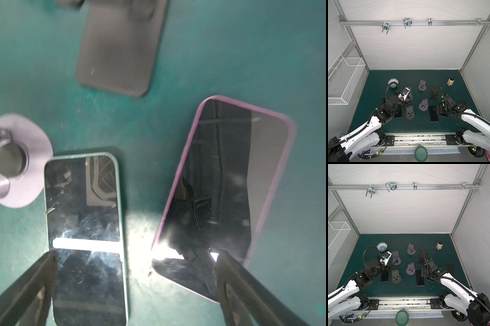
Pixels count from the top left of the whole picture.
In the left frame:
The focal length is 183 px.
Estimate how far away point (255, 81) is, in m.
0.152
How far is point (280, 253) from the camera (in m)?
0.146
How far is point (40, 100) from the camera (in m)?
0.182
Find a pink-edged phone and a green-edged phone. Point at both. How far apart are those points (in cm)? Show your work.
Pink-edged phone: pixel (227, 174), depth ≈ 14.7 cm
Green-edged phone: pixel (86, 214), depth ≈ 17.0 cm
Difference across the image ≈ 12.5 cm
Depth difference = 17.0 - 14.7 = 2.3 cm
Distance = sqrt(difference across the image^2 + depth difference^2) = sqrt(12.5^2 + 2.3^2) = 12.7 cm
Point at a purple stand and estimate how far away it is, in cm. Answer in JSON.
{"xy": [18, 161], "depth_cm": 17.5}
